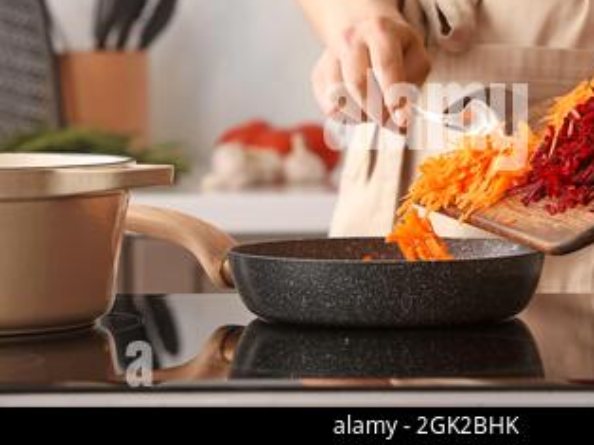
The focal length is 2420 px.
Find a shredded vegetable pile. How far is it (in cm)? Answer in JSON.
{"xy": [577, 144], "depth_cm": 178.6}
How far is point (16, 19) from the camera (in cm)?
344.3
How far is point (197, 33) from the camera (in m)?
3.652
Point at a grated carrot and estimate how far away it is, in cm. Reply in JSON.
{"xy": [496, 150], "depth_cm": 185.6}
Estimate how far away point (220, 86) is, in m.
3.654
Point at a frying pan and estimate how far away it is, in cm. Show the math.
Pixel: (354, 277)
Edges: (127, 228), (528, 296)
Size in the image = sqrt((528 - 127)^2 + (296 - 228)^2) = 407 px
Real size ≈ 27.7 cm
Depth = focal length * real size / size in the image = 2420 * 27.7 / 407 = 164.7 cm
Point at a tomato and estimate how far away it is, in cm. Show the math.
Pixel: (244, 131)
Edges: (220, 139), (269, 125)
Size in the image = sqrt((269 - 220)^2 + (139 - 125)^2) = 51 px
Real size ≈ 7.4 cm
Depth = focal length * real size / size in the image = 2420 * 7.4 / 51 = 351.1 cm
